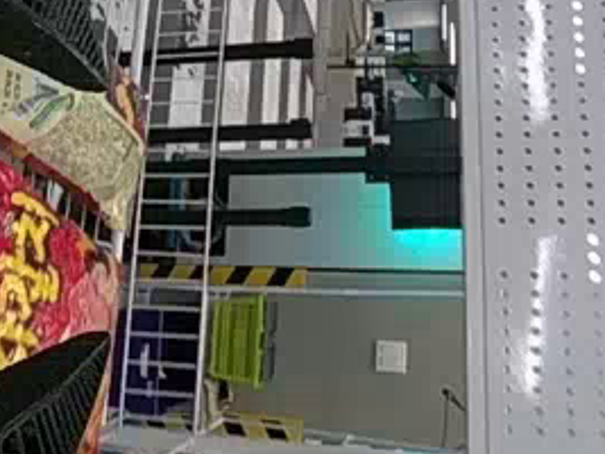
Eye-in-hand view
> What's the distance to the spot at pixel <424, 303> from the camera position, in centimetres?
203.4 centimetres.
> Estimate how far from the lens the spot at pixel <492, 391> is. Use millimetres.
425 millimetres.
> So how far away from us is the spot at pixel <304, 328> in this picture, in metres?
2.130 metres.
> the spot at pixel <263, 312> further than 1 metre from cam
Yes.
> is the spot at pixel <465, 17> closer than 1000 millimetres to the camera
Yes.
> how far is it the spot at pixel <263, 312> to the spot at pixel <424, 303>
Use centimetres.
66.3 centimetres.
